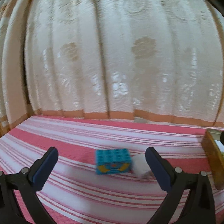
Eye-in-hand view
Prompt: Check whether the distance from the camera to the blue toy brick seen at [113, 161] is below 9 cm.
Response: no

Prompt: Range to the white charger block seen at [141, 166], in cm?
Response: about 17.3 cm

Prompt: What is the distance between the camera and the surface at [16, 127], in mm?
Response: about 307 mm

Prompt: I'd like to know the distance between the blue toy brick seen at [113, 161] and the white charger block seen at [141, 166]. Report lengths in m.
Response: about 0.056 m

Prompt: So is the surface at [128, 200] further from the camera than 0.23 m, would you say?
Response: no

